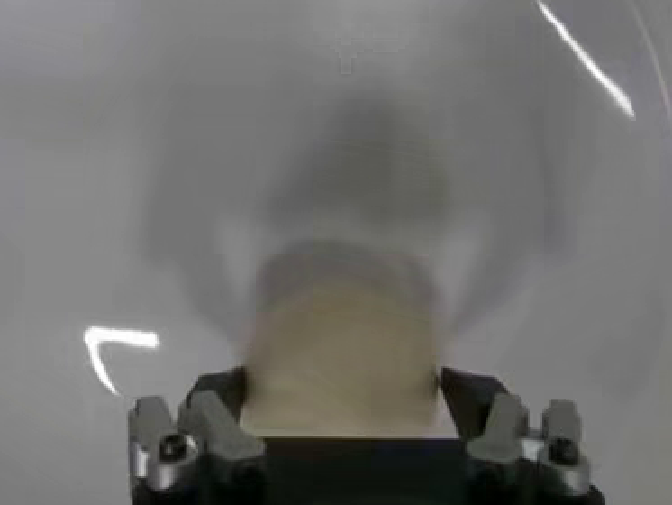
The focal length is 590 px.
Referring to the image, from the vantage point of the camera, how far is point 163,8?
0.228 metres

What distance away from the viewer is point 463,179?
0.252m

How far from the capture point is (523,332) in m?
0.259

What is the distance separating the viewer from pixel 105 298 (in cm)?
23.4

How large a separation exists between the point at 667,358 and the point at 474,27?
6.75 inches

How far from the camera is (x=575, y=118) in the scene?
0.829ft

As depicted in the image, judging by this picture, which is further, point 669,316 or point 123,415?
point 669,316

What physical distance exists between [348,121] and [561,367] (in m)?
0.141

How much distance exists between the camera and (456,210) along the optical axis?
9.92 inches

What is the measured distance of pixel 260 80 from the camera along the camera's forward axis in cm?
23.7

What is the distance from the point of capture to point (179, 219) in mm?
236

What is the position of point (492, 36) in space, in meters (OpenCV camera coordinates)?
(0.065, -0.090, 0.246)

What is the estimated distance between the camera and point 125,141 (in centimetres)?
23.1

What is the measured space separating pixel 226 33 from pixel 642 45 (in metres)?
0.173

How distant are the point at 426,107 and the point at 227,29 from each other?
8.7 cm

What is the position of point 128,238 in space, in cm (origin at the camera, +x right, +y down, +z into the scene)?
(-8.3, -0.5, 23.4)

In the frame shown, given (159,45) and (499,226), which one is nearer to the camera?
(159,45)

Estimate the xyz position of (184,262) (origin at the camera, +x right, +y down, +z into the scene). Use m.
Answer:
(-0.062, 0.004, 0.238)

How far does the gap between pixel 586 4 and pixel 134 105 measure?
190 millimetres

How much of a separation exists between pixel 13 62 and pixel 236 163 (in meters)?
0.092
